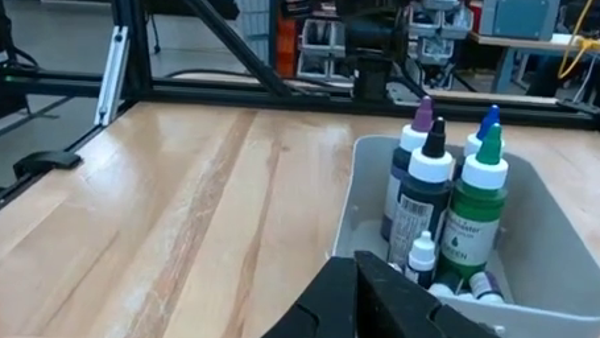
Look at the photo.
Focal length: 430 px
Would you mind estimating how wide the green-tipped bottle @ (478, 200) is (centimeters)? 3.2 centimeters
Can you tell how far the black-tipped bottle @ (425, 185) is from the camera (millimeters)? 285 millimeters
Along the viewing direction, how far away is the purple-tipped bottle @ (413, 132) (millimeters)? 317 millimeters
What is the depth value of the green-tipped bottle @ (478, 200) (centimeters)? 28.0 centimeters
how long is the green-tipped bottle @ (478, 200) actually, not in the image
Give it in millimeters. 105 millimeters
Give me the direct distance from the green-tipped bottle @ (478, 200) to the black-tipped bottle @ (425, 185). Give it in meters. 0.035 meters
